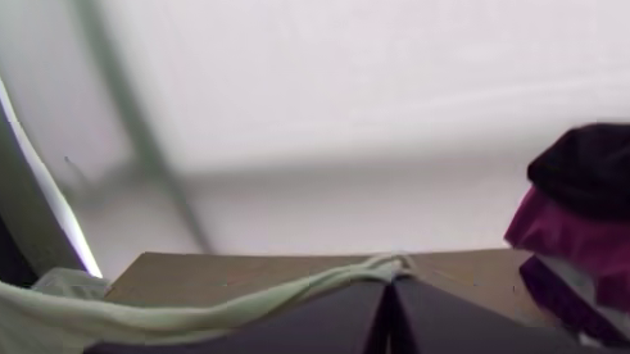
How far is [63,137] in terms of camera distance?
40.40 inches

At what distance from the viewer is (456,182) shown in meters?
0.68

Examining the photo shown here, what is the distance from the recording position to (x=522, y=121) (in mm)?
585

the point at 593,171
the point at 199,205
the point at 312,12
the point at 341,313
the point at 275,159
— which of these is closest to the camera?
the point at 341,313

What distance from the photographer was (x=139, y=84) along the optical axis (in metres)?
0.84

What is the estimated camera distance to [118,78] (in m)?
0.85

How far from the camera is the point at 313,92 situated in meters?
0.70

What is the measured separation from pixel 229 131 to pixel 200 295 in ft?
1.01

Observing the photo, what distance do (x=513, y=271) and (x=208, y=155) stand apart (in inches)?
23.66

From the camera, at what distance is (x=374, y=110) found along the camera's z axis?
672 millimetres

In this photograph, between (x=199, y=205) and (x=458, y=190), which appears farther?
(x=199, y=205)

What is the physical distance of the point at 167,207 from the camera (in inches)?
39.29

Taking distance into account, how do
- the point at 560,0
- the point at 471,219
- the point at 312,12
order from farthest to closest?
1. the point at 471,219
2. the point at 312,12
3. the point at 560,0

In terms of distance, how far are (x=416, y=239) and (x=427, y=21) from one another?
38.4 cm

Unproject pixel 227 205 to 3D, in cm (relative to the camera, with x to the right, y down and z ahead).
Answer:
(-18.5, 6.0, 91.6)

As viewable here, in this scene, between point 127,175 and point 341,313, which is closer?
point 341,313

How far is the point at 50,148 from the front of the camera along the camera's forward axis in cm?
107.8

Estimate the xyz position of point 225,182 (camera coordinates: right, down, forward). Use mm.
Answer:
(-183, 12, 883)

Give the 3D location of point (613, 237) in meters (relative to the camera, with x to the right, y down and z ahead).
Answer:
(0.247, 0.053, 0.305)

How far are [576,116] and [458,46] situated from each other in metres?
0.20

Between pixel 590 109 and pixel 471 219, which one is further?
pixel 471 219

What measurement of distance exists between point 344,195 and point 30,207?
116.3cm

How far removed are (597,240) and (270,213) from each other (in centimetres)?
64.8
